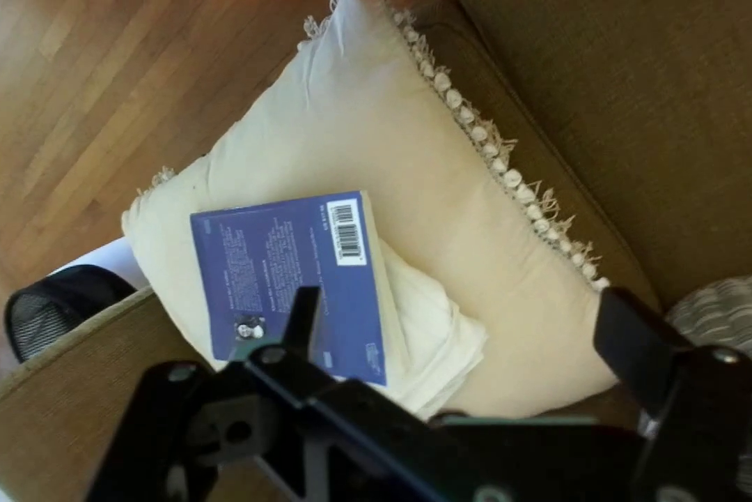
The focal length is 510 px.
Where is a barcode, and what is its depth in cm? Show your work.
Pixel: (346, 232)
Edges: (341, 200), (351, 265)
Size in pixels = √((351 - 341)² + (265 - 200)²) = 66 px
Physical size ≈ 5.2 cm
Distance = focal length · physical size / size in pixels = 510 · 5.2 / 66 = 40.2 cm
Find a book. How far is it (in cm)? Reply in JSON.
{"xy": [278, 246], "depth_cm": 45.3}
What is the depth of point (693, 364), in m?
0.11
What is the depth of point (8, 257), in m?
1.90
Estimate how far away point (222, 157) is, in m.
0.52
